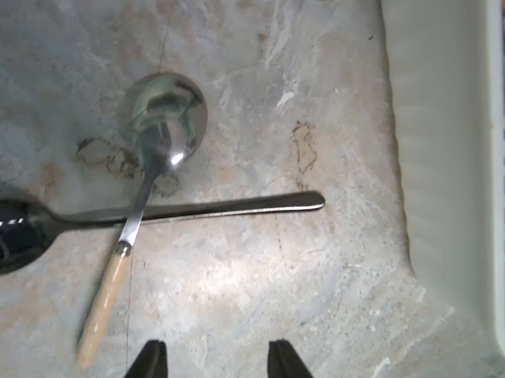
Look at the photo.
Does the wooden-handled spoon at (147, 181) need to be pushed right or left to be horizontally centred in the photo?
right
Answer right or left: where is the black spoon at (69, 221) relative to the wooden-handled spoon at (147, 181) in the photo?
left
